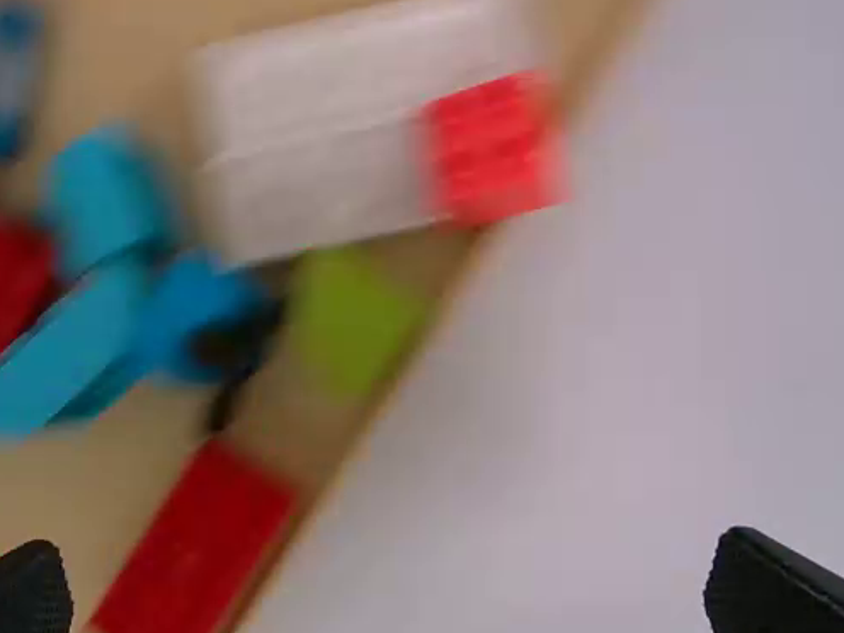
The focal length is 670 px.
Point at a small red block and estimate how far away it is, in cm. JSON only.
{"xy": [490, 150], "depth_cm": 17.7}
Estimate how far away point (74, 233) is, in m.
0.183
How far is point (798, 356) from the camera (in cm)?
20.4
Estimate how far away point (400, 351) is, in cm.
20.1
